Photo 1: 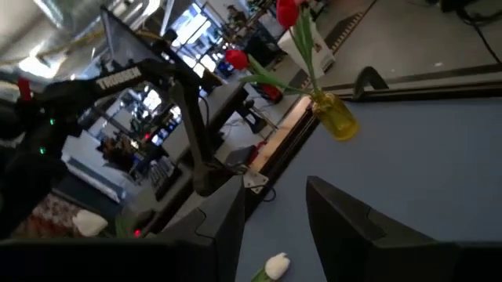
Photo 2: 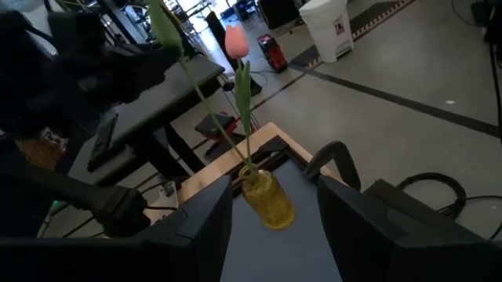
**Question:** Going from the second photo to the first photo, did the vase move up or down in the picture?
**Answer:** up

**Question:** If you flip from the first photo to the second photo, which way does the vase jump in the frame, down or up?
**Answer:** down

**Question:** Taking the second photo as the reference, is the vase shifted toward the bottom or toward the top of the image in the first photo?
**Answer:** toward the top

